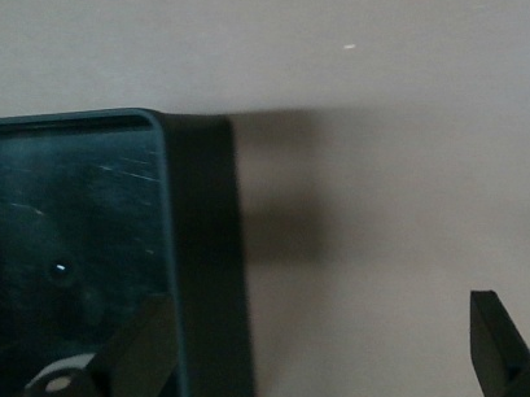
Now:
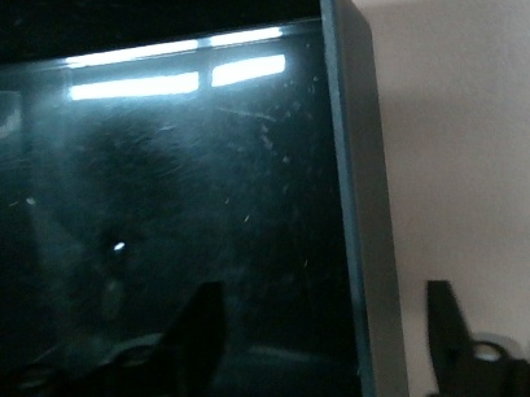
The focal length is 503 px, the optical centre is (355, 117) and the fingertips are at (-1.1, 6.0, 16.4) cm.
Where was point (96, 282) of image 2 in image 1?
[44, 293]
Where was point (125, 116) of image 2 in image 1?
[68, 176]
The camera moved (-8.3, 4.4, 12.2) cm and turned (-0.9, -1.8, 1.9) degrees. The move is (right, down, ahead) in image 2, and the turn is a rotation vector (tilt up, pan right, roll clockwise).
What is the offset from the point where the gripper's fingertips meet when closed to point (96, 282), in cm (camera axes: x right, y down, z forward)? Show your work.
Same point in image 1: (44, 293)
Lens distortion: small, but the shift is too small to rely on once the turn is undone
Depth by eye ≈ 26.6 cm
Right of the camera ≈ -13.9 cm
Down from the camera ≈ 8.8 cm
Offset = (right, down, depth) − fingertips = (-13.9, 8.8, 26.6) − (-1.1, 6.0, 16.4) = (-12.8, 2.8, 10.2) cm
If I closed now, would that point be between the fingertips? no
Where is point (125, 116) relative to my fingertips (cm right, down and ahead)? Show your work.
Same point in image 1: (68, 176)
Lens distortion: small
With the camera's turn undone = (68, 176) rotated by (0.9, 1.8, -1.9) degrees = (91, 176)
Disparity in y = 176 − 116 = 60 px
Pixels from centre = 176 − 117 = 59 px
Depth = (focal length × move down − pixels from centre × move ahead) / disparity = (503 × 4.4 − 59 × 12.2) / 60 = (2213.2 − 719.8) / 60 = 1493.4 / 60 = 24.9 cm
Right of the camera ≈ -11.5 cm
Down from the camera ≈ -0.1 cm
Offset = (right, down, depth) − fingertips = (-11.5, -0.1, 24.9) − (-1.1, 6.0, 16.4) = (-10.4, -6.1, 8.5) cm
If I closed now, would that point be between the fingertips? no
